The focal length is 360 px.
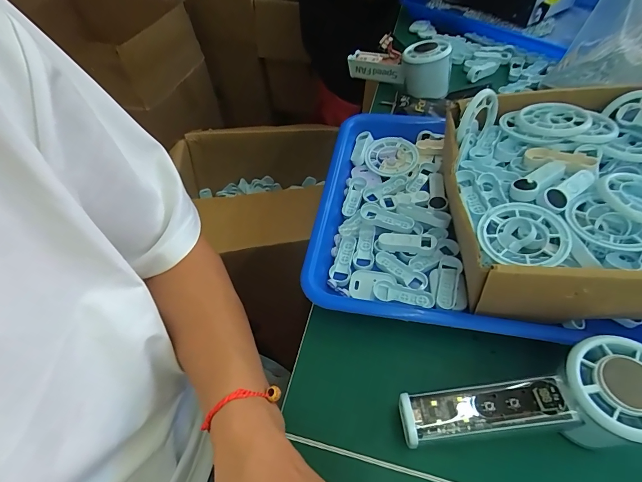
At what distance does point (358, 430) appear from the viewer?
0.249m

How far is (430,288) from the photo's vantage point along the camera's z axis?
0.301m

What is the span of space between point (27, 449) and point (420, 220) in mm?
310

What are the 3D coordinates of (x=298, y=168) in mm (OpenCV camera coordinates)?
(-55, -178, 870)

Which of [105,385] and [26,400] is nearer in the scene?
[26,400]

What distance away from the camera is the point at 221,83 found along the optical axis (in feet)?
4.232

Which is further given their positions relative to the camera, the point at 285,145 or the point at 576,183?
the point at 285,145

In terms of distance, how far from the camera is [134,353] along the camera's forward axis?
9.24 inches

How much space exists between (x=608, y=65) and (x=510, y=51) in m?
0.141

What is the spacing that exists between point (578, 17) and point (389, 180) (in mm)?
447

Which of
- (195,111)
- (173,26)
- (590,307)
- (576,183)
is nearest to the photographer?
(590,307)

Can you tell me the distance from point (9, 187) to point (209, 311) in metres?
0.138

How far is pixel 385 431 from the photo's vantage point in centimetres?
24.7

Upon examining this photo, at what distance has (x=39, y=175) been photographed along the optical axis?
0.564 feet

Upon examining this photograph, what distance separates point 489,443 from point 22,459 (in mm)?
266

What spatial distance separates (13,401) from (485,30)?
0.645 metres

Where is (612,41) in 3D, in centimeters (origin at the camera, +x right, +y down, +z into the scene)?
(28.1, -19.3, 34.4)

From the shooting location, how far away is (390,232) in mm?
327

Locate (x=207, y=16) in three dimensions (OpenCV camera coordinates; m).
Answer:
(-0.358, -0.710, 1.122)

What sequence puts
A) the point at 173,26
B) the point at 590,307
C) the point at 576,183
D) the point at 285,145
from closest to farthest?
the point at 590,307 < the point at 576,183 < the point at 285,145 < the point at 173,26

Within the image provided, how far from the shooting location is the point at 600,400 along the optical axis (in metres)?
0.199

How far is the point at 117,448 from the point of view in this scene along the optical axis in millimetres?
231

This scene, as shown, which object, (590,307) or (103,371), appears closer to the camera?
(103,371)
